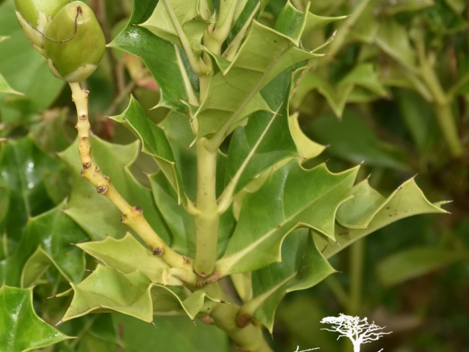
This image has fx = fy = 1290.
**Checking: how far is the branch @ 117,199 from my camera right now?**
30.4cm

